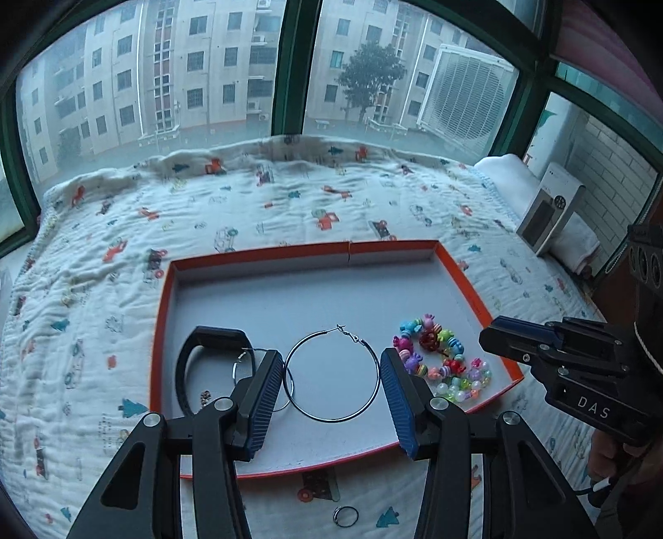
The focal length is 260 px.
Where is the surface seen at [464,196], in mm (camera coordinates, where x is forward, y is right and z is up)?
(448, 271, 189)

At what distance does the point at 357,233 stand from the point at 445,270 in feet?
0.387

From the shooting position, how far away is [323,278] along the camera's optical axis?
26.0cm

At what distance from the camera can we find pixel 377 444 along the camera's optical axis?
163mm

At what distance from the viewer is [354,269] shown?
275mm

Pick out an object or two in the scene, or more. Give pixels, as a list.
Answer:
- large silver hoop earring [331, 420]
- white box [546, 211]
- colourful bead bracelet [431, 348]
- black band [182, 377]
- clear bead bracelet [463, 383]
- small dark ring [344, 515]

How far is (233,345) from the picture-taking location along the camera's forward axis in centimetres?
18.4

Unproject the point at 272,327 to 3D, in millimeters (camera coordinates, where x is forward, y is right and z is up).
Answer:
(215, -52, -34)

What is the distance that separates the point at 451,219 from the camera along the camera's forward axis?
38.1 cm

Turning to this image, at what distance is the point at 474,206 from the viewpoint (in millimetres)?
434

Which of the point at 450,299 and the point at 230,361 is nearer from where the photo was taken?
the point at 230,361

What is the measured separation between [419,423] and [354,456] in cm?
8.4

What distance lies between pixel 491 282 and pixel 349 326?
22.1cm

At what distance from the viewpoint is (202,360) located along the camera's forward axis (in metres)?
0.184

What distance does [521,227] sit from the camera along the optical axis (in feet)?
1.307

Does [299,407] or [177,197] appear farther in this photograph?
[177,197]

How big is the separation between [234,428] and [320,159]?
17.32 inches

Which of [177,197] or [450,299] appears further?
[177,197]
